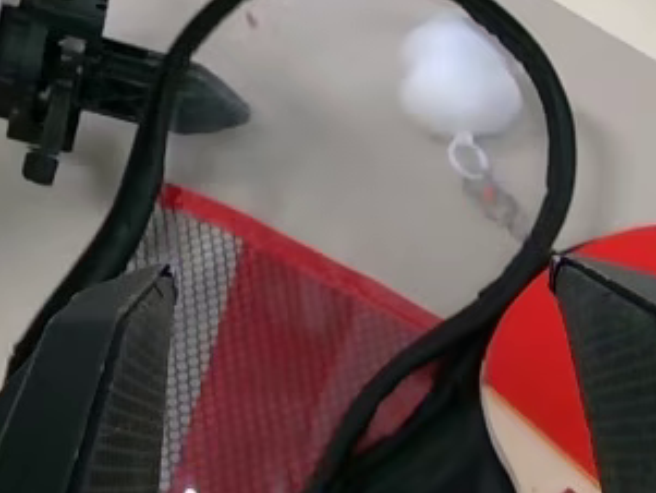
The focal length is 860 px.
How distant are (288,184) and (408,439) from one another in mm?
136

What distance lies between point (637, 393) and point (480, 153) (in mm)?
324

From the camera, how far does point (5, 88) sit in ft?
1.071

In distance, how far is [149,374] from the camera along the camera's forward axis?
87mm

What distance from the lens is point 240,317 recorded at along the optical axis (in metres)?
0.324

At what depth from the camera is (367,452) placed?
29.5cm

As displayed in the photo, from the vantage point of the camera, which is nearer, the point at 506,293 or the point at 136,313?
the point at 136,313

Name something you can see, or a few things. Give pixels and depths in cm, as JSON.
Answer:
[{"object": "white plush charm", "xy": [460, 66], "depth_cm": 39.0}]

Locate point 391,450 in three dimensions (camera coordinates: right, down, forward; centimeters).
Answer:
(2.1, 6.9, 29.6)

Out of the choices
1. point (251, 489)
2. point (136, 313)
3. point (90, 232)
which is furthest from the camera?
point (90, 232)

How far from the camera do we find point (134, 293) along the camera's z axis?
0.284 feet

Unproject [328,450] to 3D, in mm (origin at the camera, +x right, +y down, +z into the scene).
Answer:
(0, 67, 288)

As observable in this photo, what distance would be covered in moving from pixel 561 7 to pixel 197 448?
344 mm

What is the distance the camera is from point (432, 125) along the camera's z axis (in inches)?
15.83

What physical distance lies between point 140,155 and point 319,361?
113 millimetres

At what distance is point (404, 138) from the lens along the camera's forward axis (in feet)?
1.344

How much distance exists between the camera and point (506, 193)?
0.387 metres
